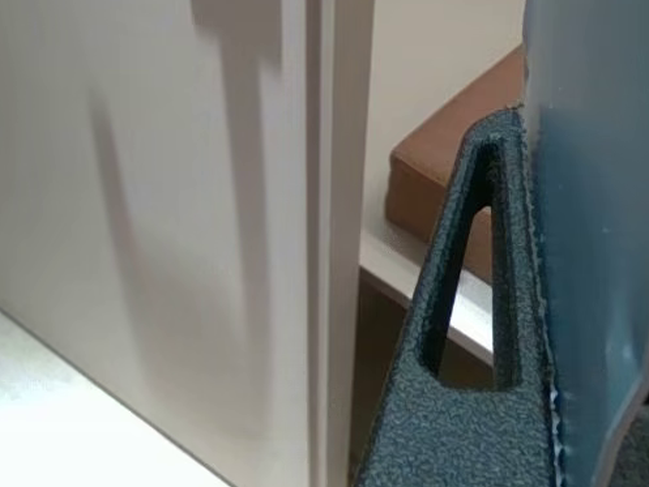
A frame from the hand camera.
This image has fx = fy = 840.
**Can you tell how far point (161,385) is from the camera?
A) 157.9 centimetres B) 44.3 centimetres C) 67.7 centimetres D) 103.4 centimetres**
D

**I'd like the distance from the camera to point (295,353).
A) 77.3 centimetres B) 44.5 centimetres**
A

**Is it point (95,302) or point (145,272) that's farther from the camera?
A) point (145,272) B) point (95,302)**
B

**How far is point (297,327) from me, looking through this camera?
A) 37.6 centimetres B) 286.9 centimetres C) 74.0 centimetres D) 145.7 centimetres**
C

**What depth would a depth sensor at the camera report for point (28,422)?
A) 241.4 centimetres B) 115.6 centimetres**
B

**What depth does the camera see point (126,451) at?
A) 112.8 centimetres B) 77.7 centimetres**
A

